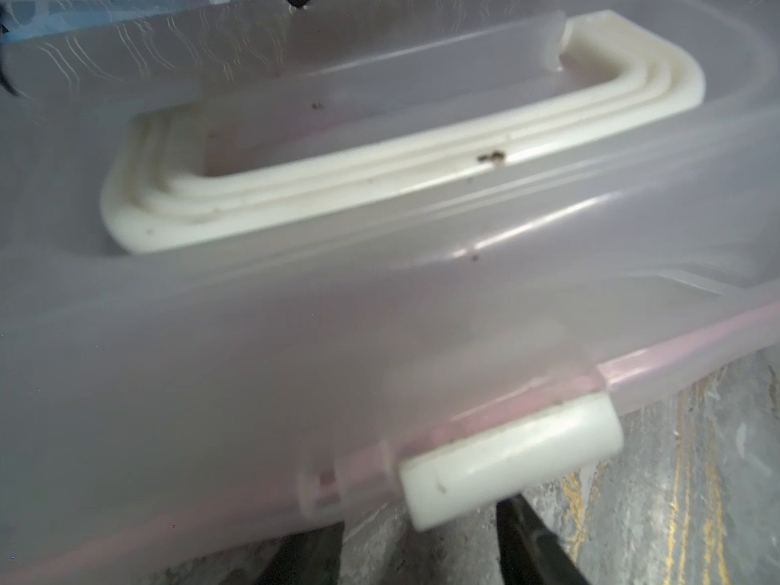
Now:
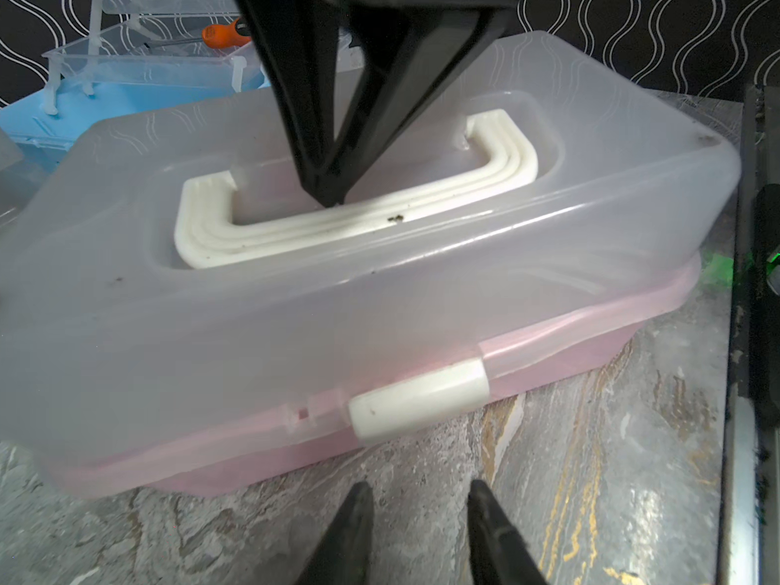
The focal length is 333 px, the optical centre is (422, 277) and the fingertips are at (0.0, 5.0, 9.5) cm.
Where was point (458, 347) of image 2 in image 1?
[565, 371]
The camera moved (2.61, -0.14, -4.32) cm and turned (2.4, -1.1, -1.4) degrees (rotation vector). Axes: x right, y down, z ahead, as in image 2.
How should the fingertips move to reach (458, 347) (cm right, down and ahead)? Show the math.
Match in image 1: (565, 371)
Lens distortion: small
Without the rotation = (565, 371) rotated by (-2.4, 1.1, 1.4) degrees = (572, 391)
Disparity in x = 572 - 458 = 114 px
Pixels from centre = 572 - 422 = 150 px
Depth = (focal length * move right - pixels from centre * move ahead) / disparity = (333 * 2.61 - 150 * (-4.32)) / 114 = (869.13 - (-648)) / 114 = 1517.13 / 114 = 13.3 cm
Right of the camera ~ 1.4 cm
Down from the camera ~ 2.6 cm
Offset = (right, down, depth) - fingertips = (1.4, 2.6, 13.3) - (0.0, 5.0, 9.5) = (1.4, -2.4, 3.8) cm
Would closing now pinch that exact spot? no
